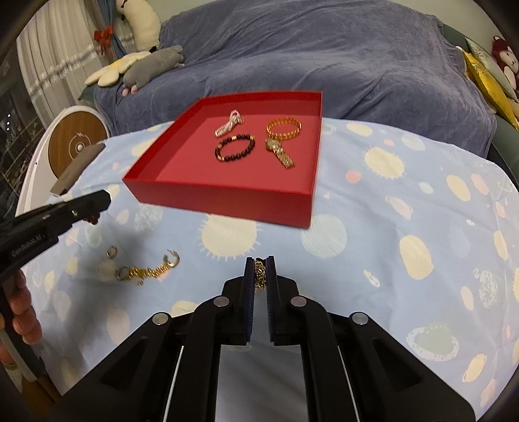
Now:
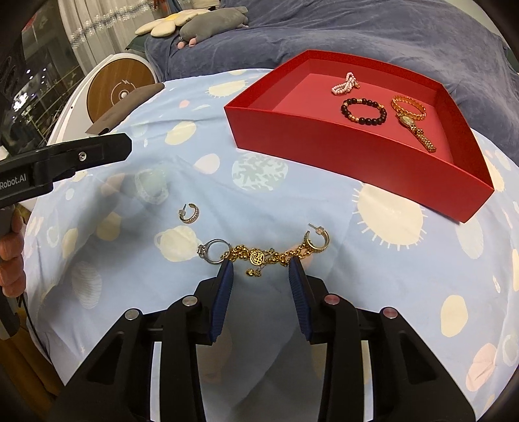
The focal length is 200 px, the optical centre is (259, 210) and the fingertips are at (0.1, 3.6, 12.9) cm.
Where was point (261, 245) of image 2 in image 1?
[143, 267]
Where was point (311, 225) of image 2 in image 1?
[168, 250]
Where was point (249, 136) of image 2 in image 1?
[143, 195]
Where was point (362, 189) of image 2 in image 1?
[208, 220]
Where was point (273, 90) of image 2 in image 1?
[165, 150]
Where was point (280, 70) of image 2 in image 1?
[172, 128]
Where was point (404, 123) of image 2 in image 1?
[269, 148]
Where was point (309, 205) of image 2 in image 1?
[170, 238]
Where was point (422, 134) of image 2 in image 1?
[283, 154]
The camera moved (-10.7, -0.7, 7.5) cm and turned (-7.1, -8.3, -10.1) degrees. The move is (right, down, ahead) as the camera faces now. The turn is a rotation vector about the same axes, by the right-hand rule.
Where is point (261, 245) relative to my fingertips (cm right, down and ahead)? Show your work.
Same point in image 1: (143, 267)
Lens distortion: too large to triangulate
Depth by eye ≈ 13.6 cm
Right of the camera = (x - centre x) * depth / focal length = (261 - 259) * 13.6 / 200 = 0.1 cm
Down from the camera = (y - centre y) * depth / focal length = (245 - 210) * 13.6 / 200 = 2.4 cm
From the fingertips = (right, down, depth) - fingertips = (0.1, 2.4, 13.6) - (0.1, 3.6, 12.9) = (0.0, -1.2, 0.7) cm
Would closing now pinch that exact spot? maybe
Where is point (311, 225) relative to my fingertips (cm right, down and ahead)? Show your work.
Same point in image 1: (168, 250)
Lens distortion: too large to triangulate
Depth by eye ≈ 13.8 cm
Right of the camera = (x - centre x) * depth / focal length = (311 - 259) * 13.8 / 200 = 3.6 cm
Down from the camera = (y - centre y) * depth / focal length = (225 - 210) * 13.8 / 200 = 1.0 cm
From the fingertips = (right, down, depth) - fingertips = (3.6, 1.0, 13.8) - (0.1, 3.6, 12.9) = (3.5, -2.6, 0.9) cm
Would closing now pinch that exact spot? no
